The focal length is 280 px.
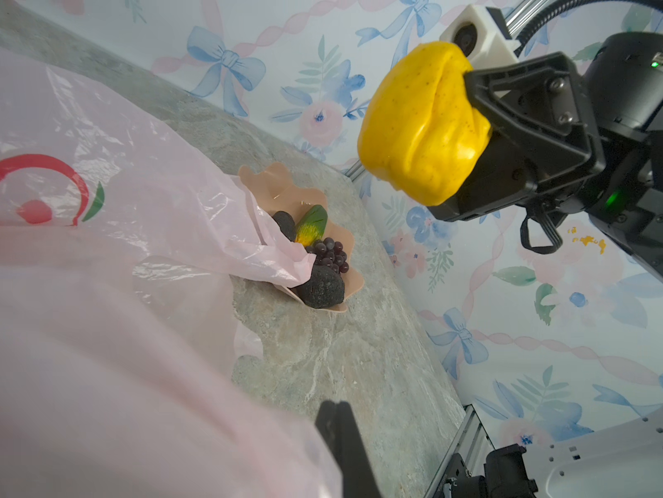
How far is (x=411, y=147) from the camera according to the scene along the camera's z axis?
142 millimetres

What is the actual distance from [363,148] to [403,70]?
0.04 meters

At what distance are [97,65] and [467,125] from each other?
0.49 m

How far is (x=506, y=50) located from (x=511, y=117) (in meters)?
0.09

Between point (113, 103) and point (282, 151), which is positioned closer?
point (113, 103)

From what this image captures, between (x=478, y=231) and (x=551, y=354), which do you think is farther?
(x=478, y=231)

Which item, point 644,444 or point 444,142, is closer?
point 444,142

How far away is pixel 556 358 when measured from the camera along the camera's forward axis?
617 mm

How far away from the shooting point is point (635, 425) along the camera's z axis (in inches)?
12.75

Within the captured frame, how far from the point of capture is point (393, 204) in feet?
2.95

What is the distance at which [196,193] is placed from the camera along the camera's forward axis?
23.2cm

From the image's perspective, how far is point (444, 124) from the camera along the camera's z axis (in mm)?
140

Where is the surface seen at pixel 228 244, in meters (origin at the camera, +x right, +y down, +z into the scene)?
(-0.088, -0.004, 0.242)

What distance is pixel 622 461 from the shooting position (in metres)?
0.31

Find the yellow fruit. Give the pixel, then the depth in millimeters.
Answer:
(420,125), 140 millimeters

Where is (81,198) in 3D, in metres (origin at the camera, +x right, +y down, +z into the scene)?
(-0.174, -0.033, 0.199)

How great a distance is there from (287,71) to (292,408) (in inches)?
23.15

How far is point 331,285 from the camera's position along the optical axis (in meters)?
0.36

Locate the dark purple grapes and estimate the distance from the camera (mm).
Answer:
(331, 254), 440 mm
